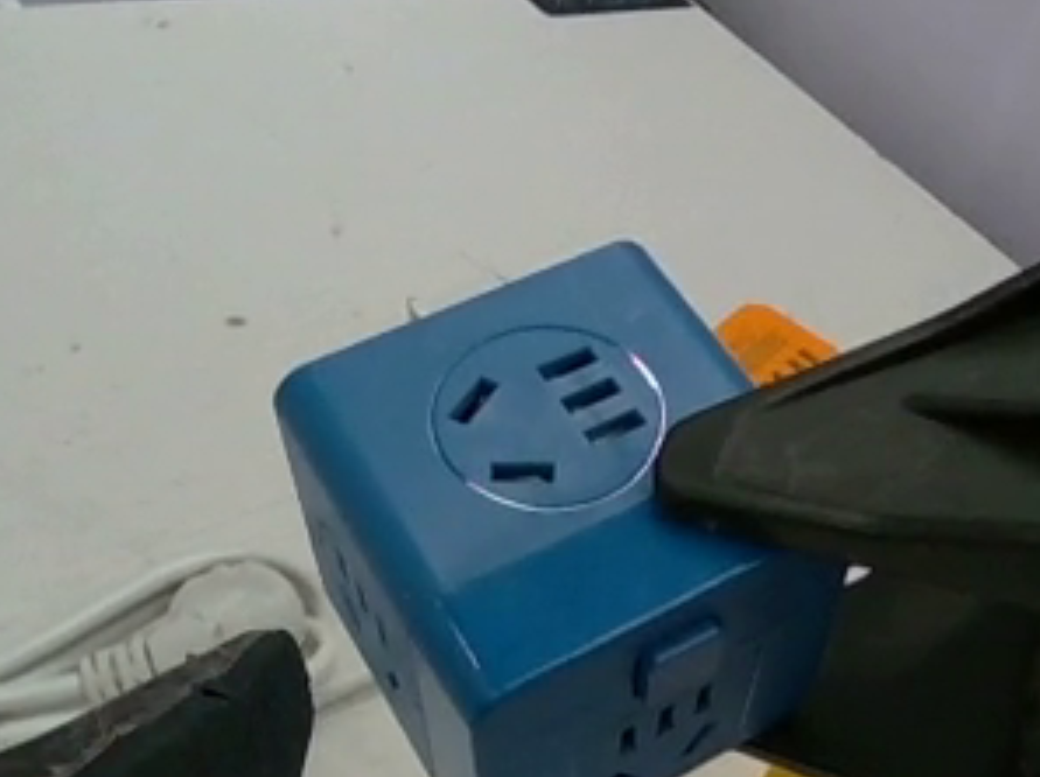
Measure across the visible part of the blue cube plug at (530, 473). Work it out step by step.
Physical size: about 7.8 cm
Opposite edges: (449, 310), (680, 773)
Size in the image = sqrt((680 - 449)^2 + (773 - 310)^2) = 517 px
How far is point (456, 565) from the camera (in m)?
0.171
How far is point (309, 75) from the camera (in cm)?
62.1
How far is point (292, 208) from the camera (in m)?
0.548
